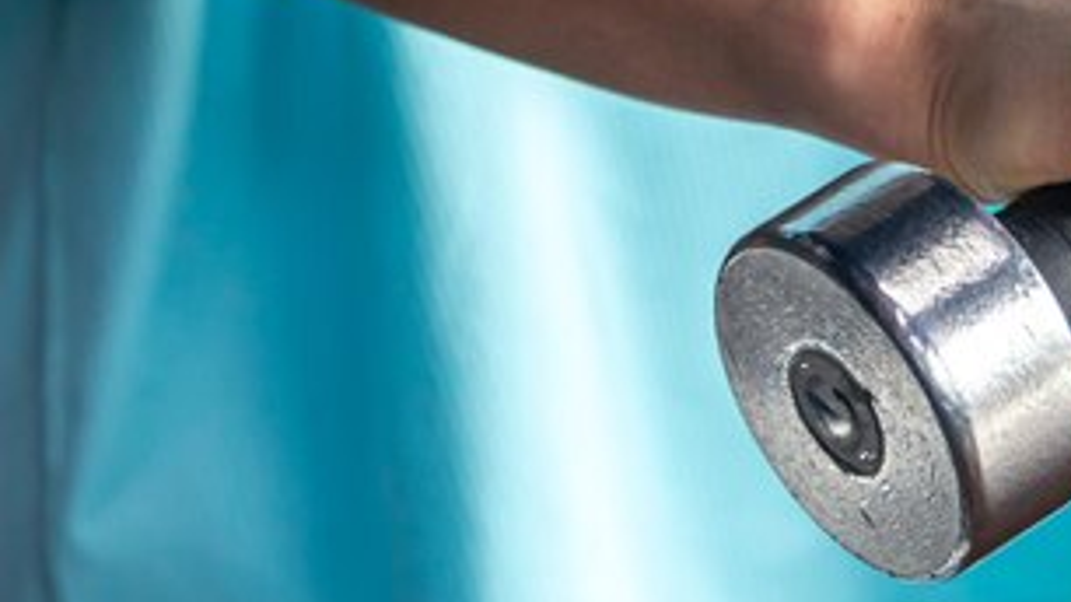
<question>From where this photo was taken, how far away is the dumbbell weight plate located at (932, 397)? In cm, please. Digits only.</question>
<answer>69.3</answer>
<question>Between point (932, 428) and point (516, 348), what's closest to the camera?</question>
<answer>point (932, 428)</answer>
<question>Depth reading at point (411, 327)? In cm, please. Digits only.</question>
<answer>83.7</answer>
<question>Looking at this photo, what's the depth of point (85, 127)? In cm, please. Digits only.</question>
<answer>83.3</answer>
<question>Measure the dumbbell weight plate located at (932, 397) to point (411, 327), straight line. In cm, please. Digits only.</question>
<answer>17.4</answer>
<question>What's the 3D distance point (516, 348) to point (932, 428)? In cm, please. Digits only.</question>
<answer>16.3</answer>
